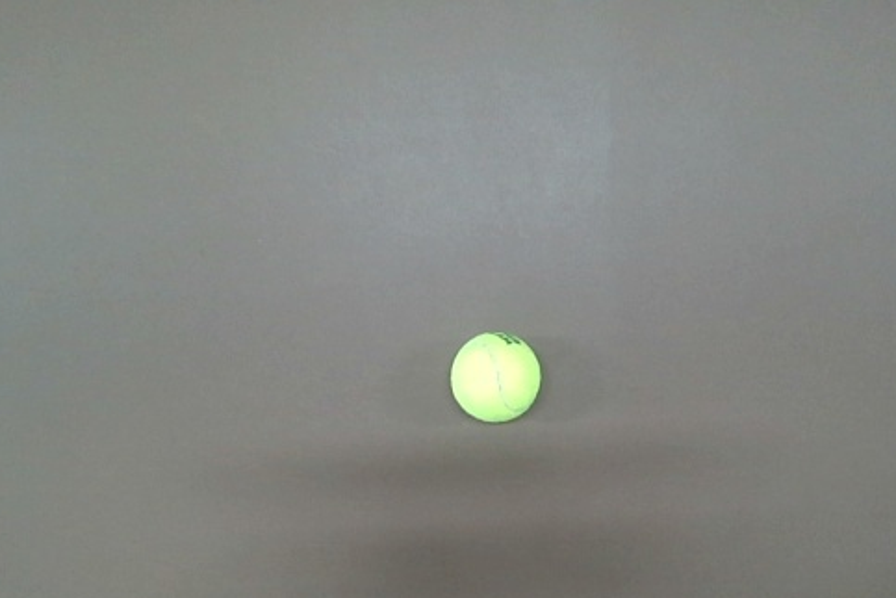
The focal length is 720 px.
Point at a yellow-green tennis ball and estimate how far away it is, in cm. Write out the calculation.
Pixel: (498, 366)
Endpoints: (451, 377), (540, 377)
Size in the image = 540 - 451 = 89 px
True size: about 6.5 cm
Distance = focal length * true size / size in the image = 720 * 6.5 / 89 = 52.6 cm
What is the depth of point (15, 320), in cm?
57.0
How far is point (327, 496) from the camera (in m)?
0.584
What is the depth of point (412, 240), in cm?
55.2
